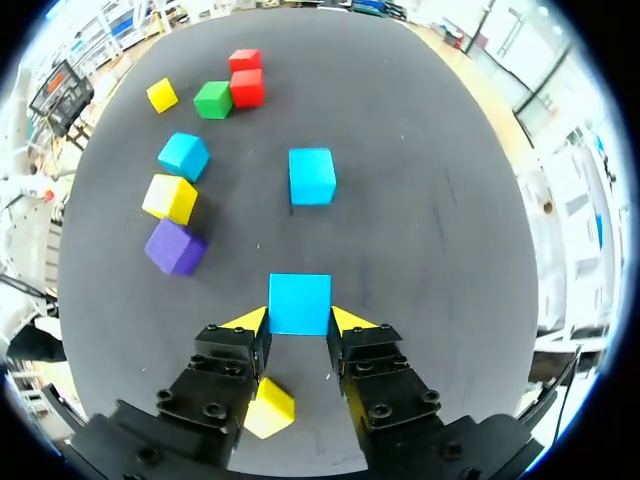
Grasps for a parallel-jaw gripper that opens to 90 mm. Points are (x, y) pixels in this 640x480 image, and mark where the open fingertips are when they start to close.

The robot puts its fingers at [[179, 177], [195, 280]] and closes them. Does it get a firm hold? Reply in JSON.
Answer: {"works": false, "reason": "blocked"}

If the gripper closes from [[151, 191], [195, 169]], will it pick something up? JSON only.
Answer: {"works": false, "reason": "slips"}

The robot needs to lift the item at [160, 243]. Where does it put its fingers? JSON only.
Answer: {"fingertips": [[152, 269], [211, 180]]}

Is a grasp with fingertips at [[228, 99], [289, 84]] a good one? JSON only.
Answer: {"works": false, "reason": "finger_hits_object"}

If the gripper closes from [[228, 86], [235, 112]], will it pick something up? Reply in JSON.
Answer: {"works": true}

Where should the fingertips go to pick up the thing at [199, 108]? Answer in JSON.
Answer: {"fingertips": [[192, 116], [272, 91]]}

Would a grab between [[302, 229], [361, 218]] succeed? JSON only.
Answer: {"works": false, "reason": "misses"}

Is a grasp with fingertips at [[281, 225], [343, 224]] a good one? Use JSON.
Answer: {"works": false, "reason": "misses"}

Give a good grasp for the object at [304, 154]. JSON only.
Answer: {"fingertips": [[276, 183], [343, 182]]}

